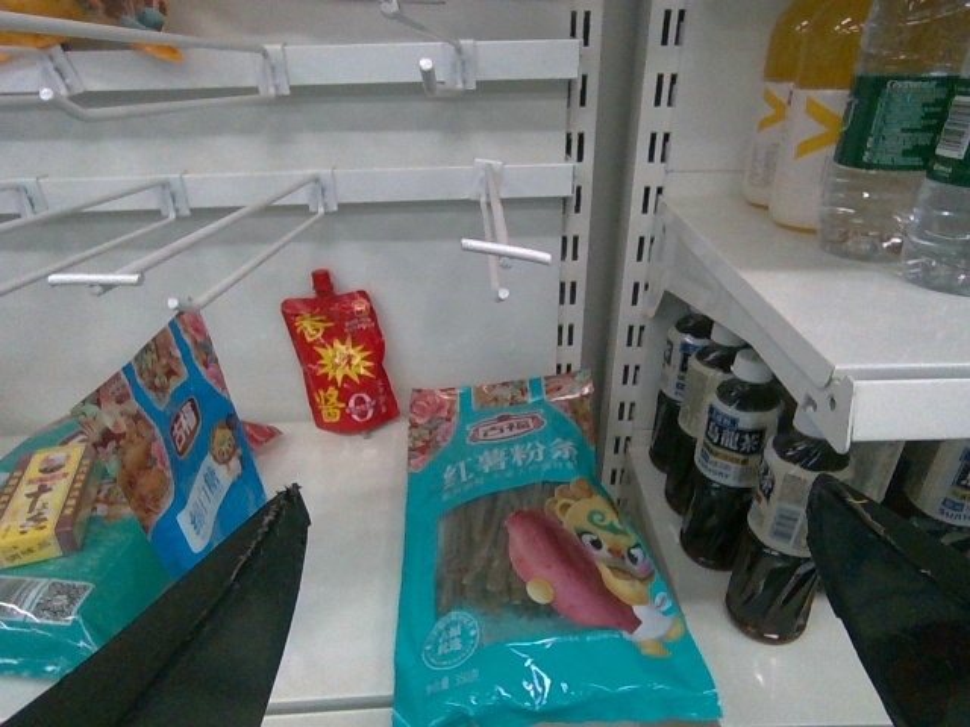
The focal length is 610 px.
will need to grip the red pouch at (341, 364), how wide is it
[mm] 91
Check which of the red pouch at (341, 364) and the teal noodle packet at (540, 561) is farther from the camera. red pouch
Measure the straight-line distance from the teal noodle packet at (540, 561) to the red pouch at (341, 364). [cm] 31.3
